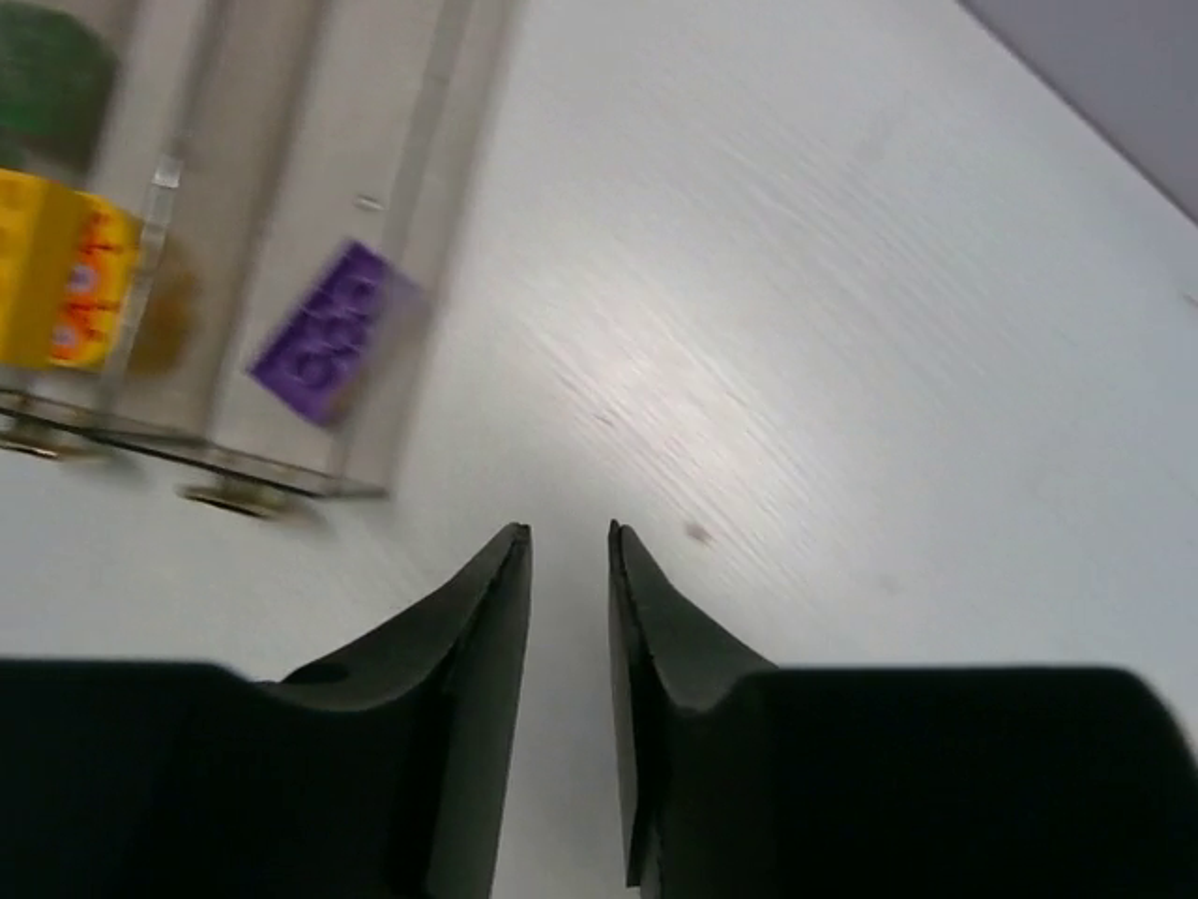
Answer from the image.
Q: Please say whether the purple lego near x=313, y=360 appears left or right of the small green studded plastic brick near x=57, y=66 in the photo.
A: right
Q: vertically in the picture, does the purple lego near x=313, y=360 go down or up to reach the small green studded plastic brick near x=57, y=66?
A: up
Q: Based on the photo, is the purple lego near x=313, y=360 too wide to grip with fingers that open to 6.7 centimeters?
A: nope
